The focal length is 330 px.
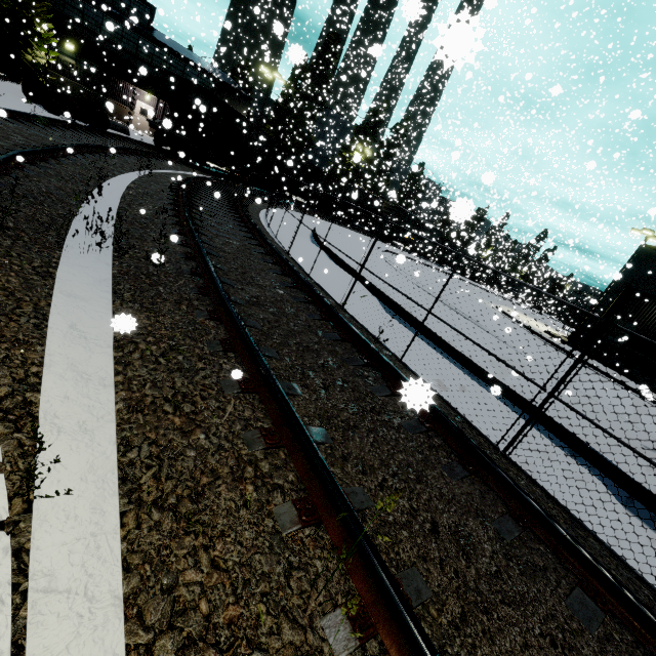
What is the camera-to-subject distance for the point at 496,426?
5250 mm

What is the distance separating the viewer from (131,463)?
6.83 feet

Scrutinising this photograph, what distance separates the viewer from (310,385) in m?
3.63

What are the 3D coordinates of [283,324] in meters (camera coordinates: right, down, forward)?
(-0.66, -0.05, 4.84)

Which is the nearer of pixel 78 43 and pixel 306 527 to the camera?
pixel 306 527

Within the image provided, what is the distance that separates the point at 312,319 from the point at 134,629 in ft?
14.5

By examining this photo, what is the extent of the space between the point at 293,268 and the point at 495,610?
6306 mm

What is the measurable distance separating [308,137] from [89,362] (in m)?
50.6

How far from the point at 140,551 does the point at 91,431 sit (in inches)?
35.9

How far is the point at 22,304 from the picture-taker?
2902mm

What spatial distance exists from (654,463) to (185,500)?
14.3ft

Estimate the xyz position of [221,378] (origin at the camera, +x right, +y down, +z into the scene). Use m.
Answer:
(-0.99, 0.47, 3.05)

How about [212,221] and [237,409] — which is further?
[212,221]

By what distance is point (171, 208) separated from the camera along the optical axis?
26.6 ft

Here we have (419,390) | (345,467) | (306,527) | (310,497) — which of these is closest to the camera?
(419,390)

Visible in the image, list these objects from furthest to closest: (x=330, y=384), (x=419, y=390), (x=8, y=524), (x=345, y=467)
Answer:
(x=330, y=384) > (x=345, y=467) > (x=8, y=524) > (x=419, y=390)

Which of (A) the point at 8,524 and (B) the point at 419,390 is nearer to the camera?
(B) the point at 419,390

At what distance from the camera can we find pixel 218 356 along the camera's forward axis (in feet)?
11.0

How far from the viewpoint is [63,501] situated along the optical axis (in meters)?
1.76

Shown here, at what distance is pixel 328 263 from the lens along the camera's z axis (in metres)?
11.9

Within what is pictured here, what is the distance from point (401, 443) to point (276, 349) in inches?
71.0

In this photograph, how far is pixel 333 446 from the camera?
9.50ft

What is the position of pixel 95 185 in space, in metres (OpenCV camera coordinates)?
(-5.41, -3.33, 7.64)
